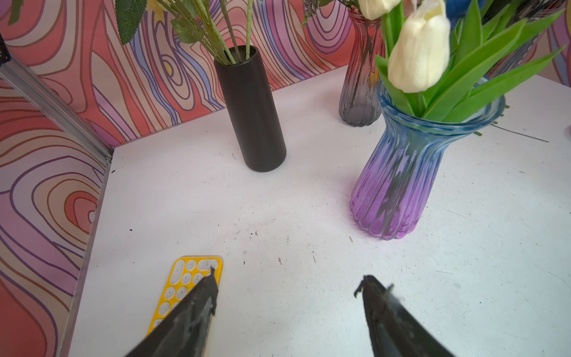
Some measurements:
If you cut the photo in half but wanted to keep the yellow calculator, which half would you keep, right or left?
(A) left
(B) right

(A)

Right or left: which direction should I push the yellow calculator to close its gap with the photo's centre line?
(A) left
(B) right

(B)

